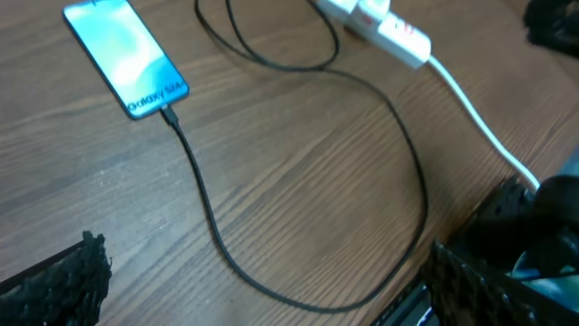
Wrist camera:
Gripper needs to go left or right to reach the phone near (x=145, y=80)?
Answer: left
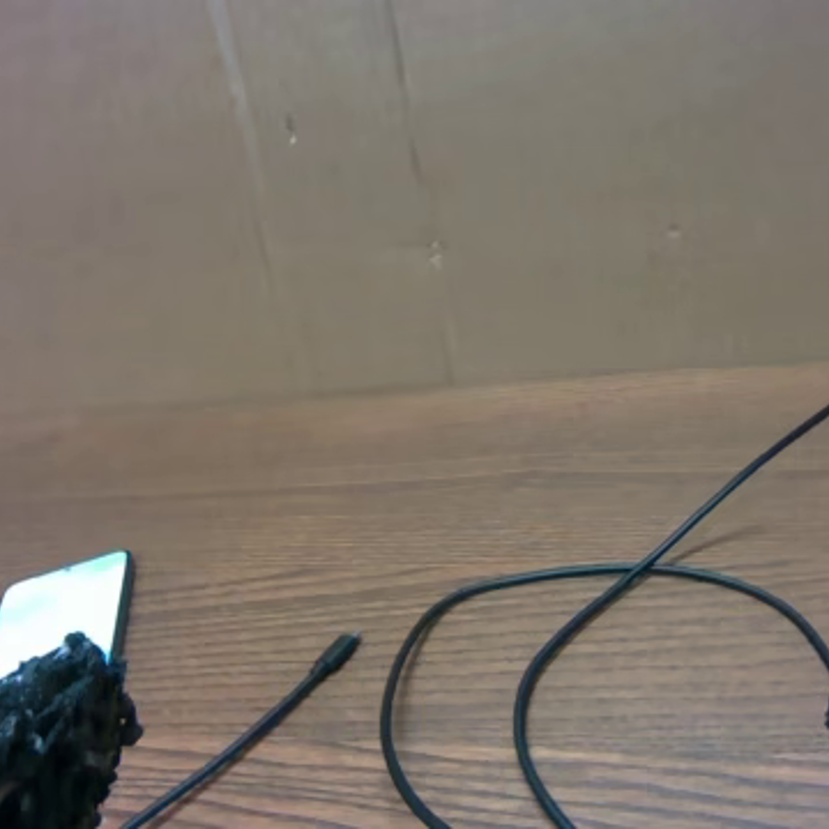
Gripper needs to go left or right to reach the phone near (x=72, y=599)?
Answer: left
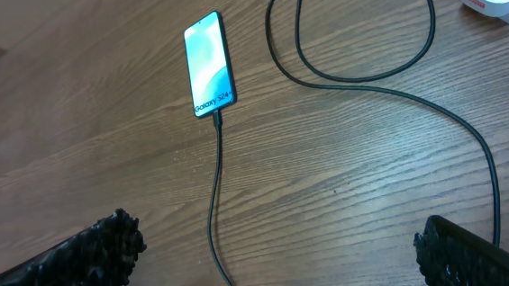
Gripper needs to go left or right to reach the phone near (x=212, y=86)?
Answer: left
